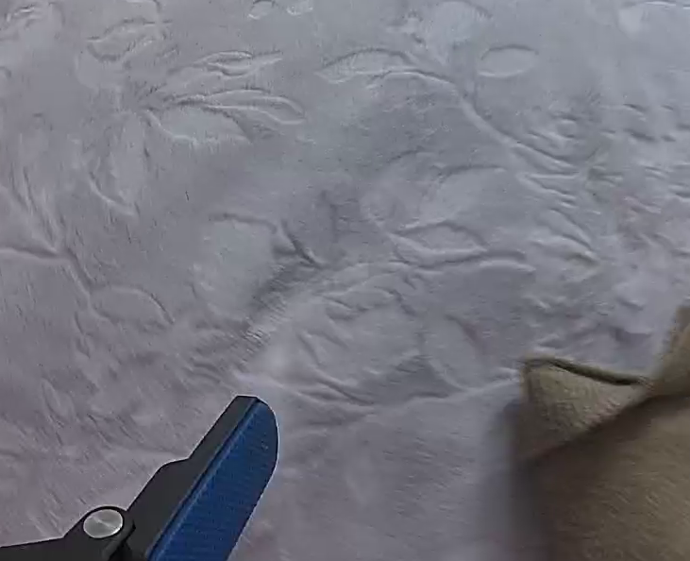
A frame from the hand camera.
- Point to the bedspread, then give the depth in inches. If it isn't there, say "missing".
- column 290, row 69, 8 inches
